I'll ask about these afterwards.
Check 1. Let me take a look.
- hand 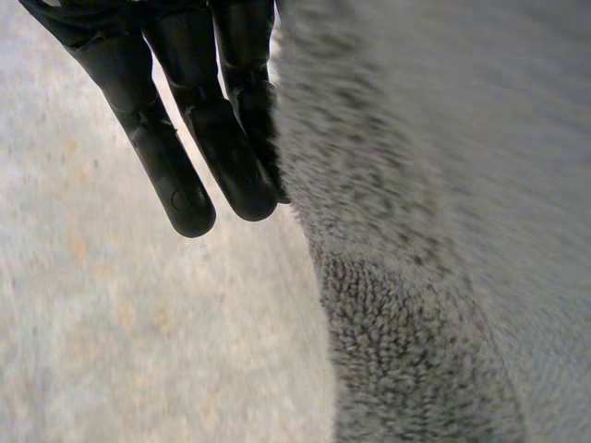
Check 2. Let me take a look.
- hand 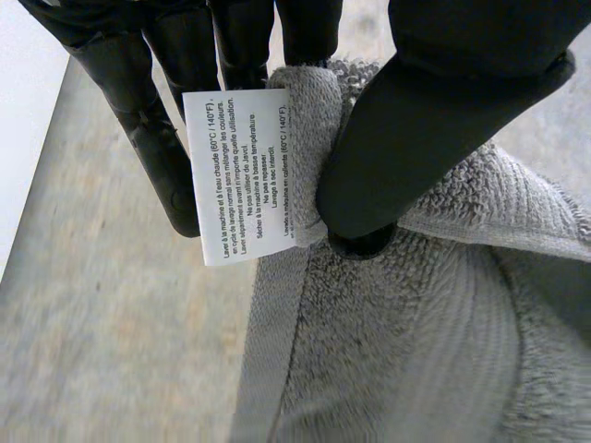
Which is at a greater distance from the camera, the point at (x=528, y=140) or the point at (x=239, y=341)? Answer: My answer is the point at (x=528, y=140).
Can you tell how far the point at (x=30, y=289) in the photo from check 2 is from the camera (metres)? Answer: About 0.516 m from the camera.
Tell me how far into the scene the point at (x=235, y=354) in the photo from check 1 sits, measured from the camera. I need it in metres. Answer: Around 0.669 m.
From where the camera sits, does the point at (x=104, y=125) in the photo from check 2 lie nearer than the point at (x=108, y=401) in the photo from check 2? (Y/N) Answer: N
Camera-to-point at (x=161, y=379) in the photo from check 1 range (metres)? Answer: I'd estimate 0.634 m.
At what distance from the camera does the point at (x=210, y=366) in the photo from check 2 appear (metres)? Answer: Around 0.519 m.
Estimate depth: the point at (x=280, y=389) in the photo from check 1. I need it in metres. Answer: Roughly 0.665 m from the viewpoint.
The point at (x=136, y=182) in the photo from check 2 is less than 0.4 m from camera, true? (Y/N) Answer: N
